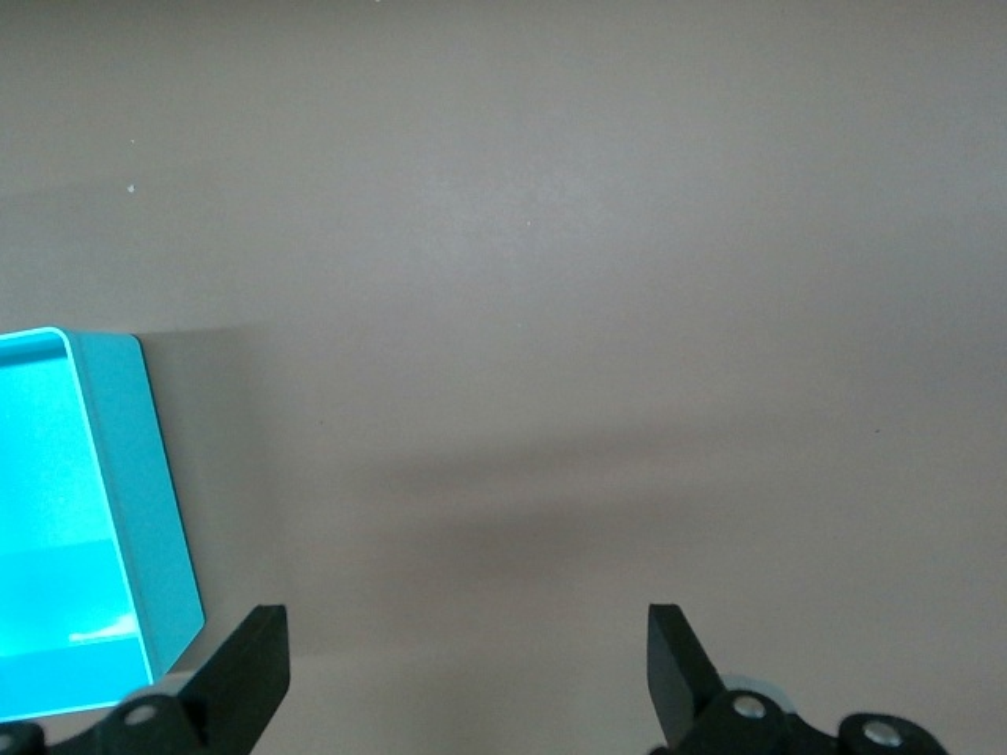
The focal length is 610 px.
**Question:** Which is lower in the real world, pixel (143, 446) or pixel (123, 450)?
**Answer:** Pixel (143, 446).

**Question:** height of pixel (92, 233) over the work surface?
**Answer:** 0.0 cm.

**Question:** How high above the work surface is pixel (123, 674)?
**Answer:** 7.1 cm.

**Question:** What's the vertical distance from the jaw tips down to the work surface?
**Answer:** 40.4 cm.

